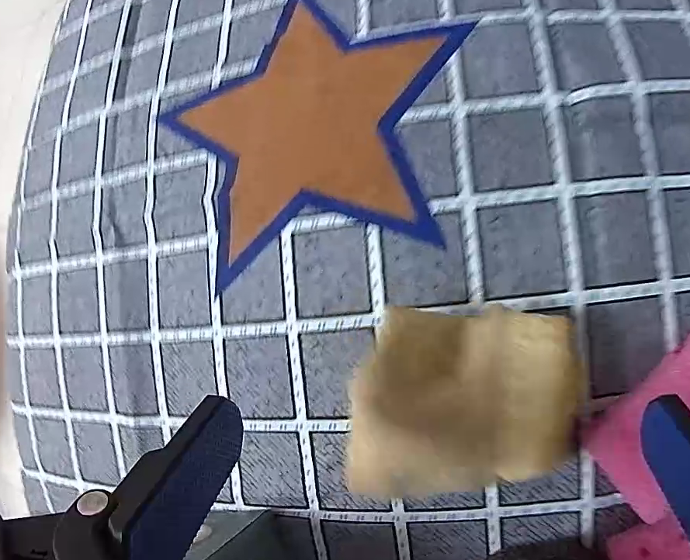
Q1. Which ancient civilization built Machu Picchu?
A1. The Inca

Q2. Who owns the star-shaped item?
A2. The photo doesn't show who owns it.

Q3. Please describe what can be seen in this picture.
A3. A gripper is over a grey checked cloth that holds a star with a contrasting border, a blurry tan item and something pink at the right edge.

Q4. Give the depth of the tan plush cloth located at (x=465, y=399) relative to the camera. (in cm) Round it. Answer in JSON.
A4. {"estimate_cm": 15}

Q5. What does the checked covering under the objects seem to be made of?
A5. Woven fabric

